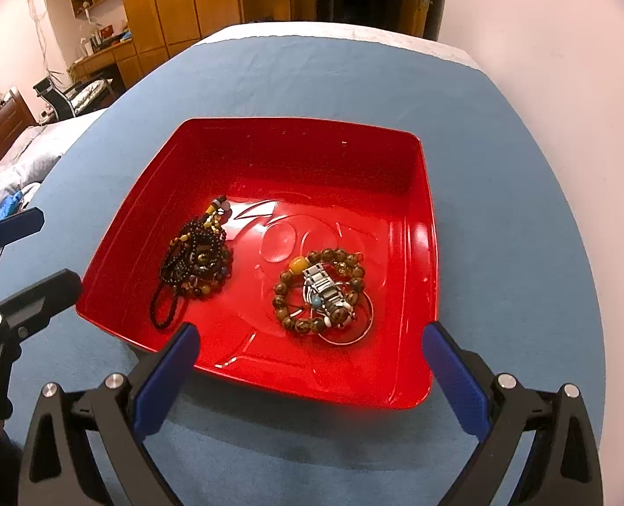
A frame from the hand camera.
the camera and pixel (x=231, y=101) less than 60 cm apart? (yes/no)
yes
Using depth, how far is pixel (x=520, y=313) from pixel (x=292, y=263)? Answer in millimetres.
229 mm
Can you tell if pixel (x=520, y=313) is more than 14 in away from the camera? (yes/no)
no
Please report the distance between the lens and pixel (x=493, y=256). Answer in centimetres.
23.8 cm
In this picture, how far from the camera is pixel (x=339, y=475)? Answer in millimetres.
145 mm
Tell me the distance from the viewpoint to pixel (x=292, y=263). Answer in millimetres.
221 mm
